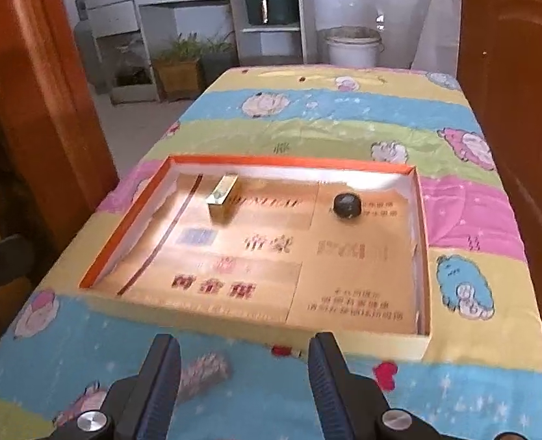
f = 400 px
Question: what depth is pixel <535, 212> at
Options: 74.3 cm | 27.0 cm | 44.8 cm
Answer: 74.3 cm

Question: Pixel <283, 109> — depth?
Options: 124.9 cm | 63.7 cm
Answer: 63.7 cm

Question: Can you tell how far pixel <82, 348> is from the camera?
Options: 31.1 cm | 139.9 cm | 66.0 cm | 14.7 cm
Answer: 31.1 cm

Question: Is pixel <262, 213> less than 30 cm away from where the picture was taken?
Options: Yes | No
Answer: No

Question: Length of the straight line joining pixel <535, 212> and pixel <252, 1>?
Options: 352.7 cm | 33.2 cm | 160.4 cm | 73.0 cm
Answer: 160.4 cm

